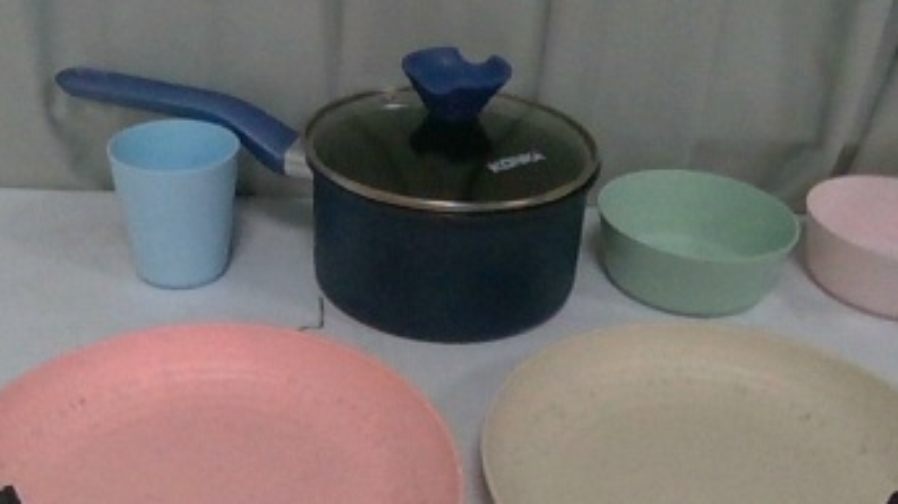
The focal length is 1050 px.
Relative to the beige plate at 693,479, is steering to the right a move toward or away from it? toward
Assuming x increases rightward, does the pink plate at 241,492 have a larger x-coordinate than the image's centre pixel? no
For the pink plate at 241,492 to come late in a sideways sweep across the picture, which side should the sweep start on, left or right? right
